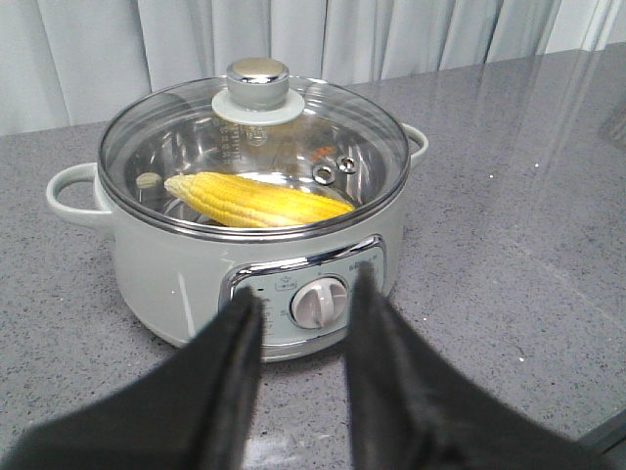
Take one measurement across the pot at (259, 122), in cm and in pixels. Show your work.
Actual span ≈ 26.4 cm
Opposite edges: (137, 316), (362, 97)
Span in the image = √((362 - 137)² + (316 - 97)²) = 314 px
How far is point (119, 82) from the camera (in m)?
0.674
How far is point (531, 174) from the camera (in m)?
0.629
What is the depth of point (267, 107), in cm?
34.4
